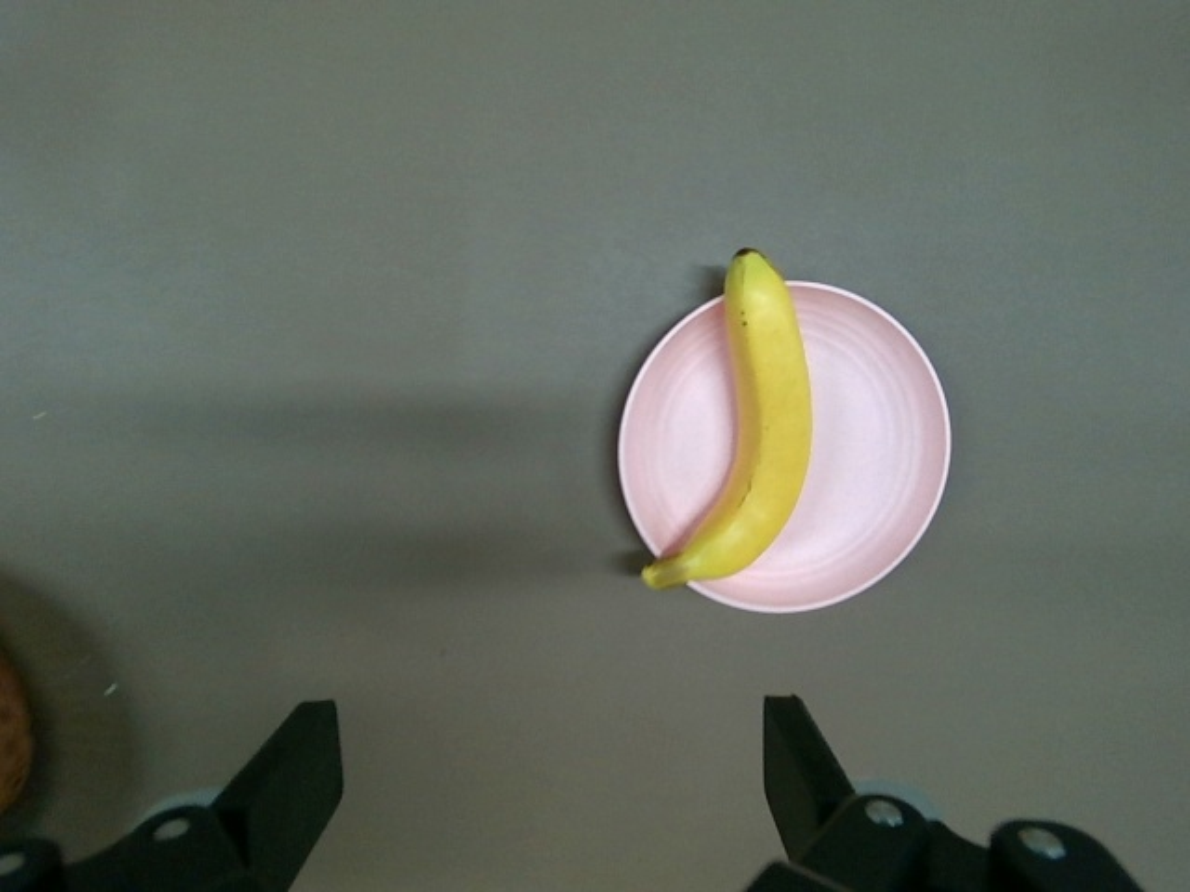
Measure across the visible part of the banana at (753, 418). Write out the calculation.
Physical size ≈ 16.5 cm
Edge pixels: (708, 578), (789, 293)
Apparent size = √((789 − 708)² + (578 − 293)²) = 296 px
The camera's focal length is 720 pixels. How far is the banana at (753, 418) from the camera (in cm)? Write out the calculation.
Depth = focal length × physical size / apparent size = 720 × 16.5 / 296 = 40.1 cm
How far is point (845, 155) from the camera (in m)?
0.427
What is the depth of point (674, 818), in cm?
47.5
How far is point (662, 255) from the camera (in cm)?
43.2
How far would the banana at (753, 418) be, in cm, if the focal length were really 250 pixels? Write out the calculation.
Depth = focal length × physical size / apparent size = 250 × 16.5 / 296 = 13.9 cm
